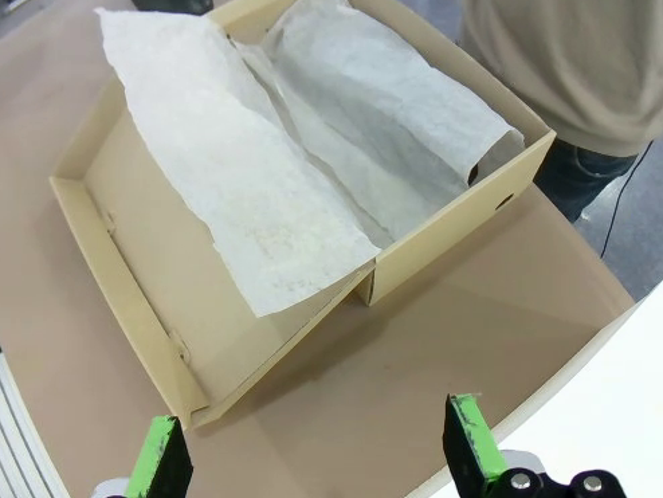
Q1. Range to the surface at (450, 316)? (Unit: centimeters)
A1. 45.5 centimeters.

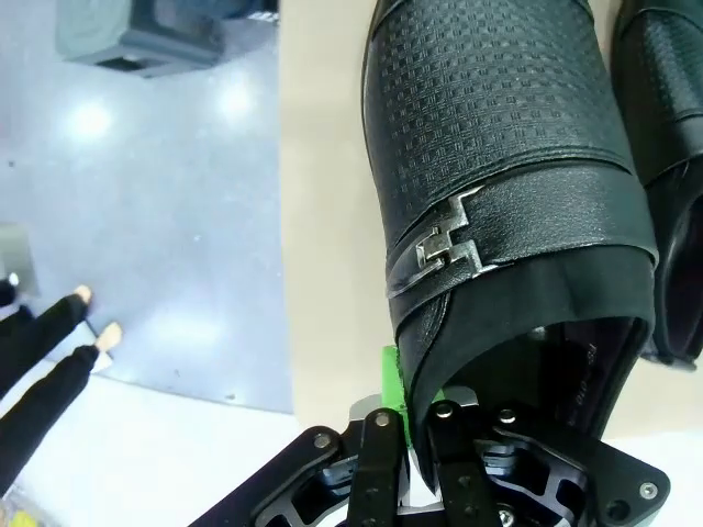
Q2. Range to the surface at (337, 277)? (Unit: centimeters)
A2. 27.2 centimeters.

